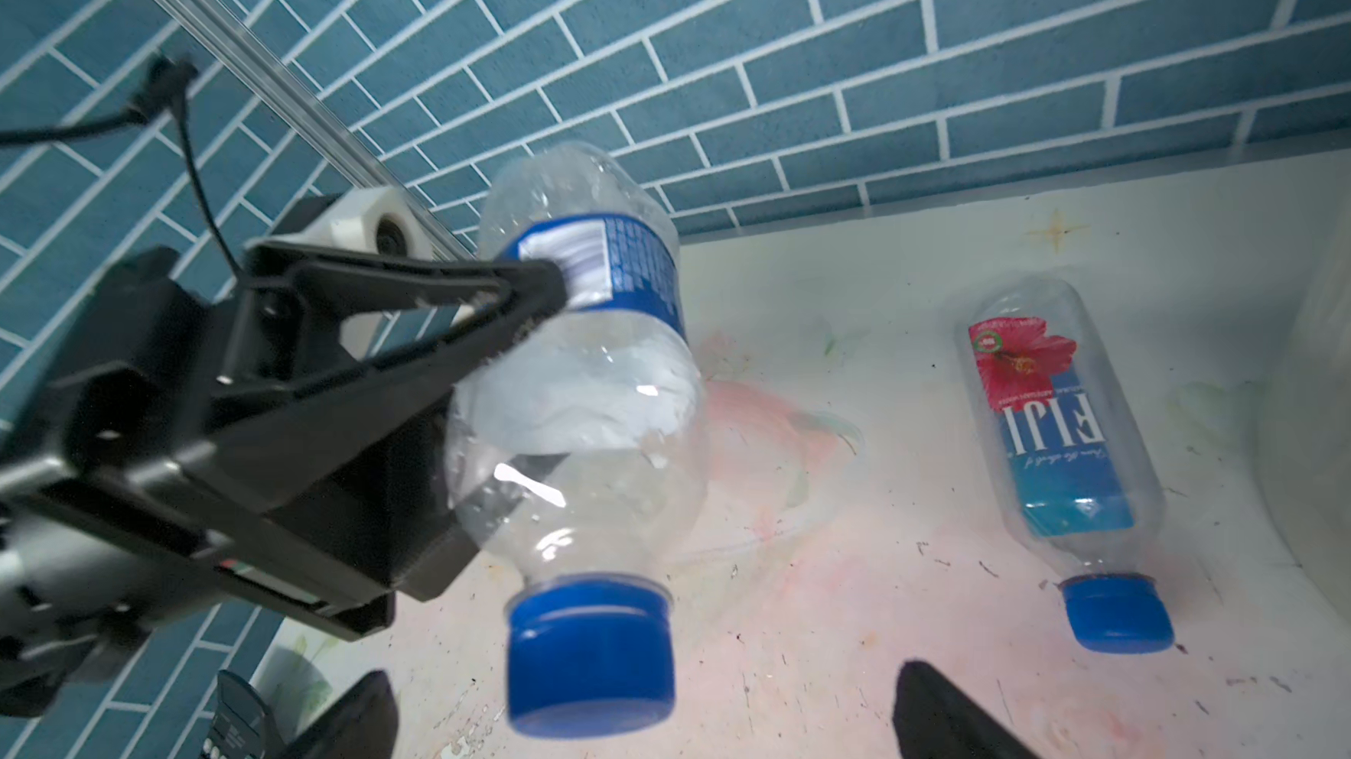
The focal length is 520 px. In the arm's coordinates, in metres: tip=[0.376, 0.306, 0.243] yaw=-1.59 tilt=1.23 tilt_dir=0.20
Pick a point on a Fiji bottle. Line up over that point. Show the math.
Fiji bottle: pixel (1061, 426)
Where the gripper would land: (633, 694)
Error right in the picture ≈ 0.121 m
Error up in the picture ≈ 0.115 m
Picture right, in the arm's axes = (cos(yaw), sin(yaw)) = (cos(-1.59), sin(-1.59)) = (-0.019, -1.000)
Picture up, in the arm's axes = (-sin(yaw), cos(yaw)) = (1.000, -0.019)
Move = error right × picture right + error up × picture up = 0.121 × (-0.019, -1.000) + 0.115 × (1.000, -0.019) = (0.113, -0.123) m
Goal = tip + move = (0.376, 0.306) + (0.113, -0.123) = (0.489, 0.183) m
Distance to move = √(0.113² + (-0.123)²) = 0.167 m
Lined up before moving (within 0.02 m)? 0.167 ≥ 0.02, so no
